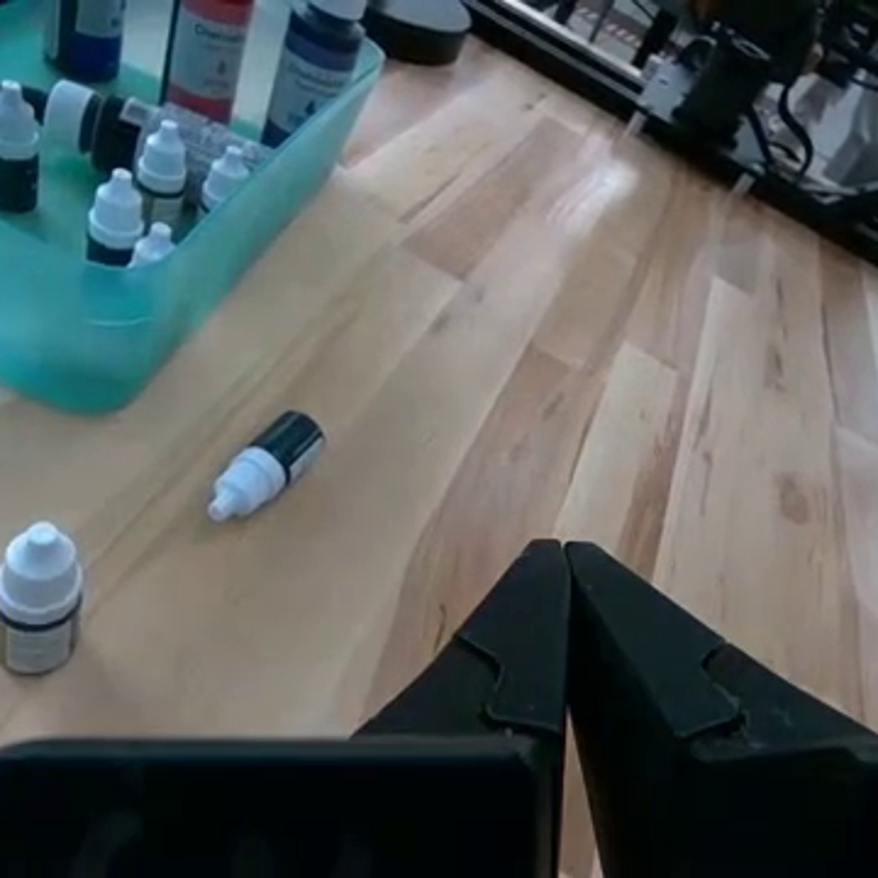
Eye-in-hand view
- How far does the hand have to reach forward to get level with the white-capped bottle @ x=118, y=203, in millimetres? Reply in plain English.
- The white-capped bottle @ x=118, y=203 lies ahead of the gripper tips, along the gripper axis, by 192 mm.
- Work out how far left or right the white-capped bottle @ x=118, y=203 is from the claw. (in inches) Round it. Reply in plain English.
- I need to move sideways to line up with the white-capped bottle @ x=118, y=203, and the move is 6 in left.
